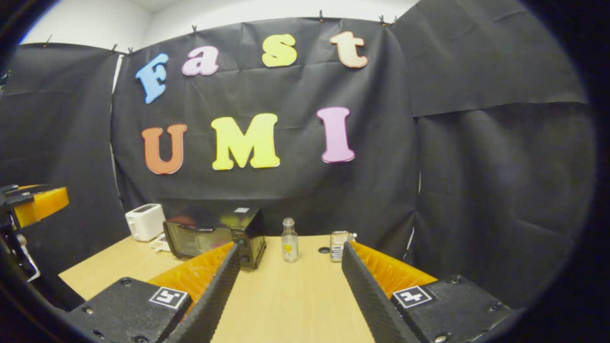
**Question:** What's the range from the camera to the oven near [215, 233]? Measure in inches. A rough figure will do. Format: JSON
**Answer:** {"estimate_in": 24}

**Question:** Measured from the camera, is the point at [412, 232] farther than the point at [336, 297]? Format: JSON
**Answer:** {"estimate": true}

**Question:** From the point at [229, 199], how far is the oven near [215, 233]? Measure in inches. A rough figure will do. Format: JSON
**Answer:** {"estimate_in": 16}

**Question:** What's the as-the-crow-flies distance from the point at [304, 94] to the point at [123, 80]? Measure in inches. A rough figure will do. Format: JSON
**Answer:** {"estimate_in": 43}

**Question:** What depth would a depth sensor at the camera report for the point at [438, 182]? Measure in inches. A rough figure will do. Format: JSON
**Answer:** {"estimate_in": 32}

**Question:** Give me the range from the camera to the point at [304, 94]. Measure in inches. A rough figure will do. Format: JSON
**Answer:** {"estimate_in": 38}

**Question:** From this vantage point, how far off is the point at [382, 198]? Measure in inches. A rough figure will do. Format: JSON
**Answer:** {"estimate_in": 39}

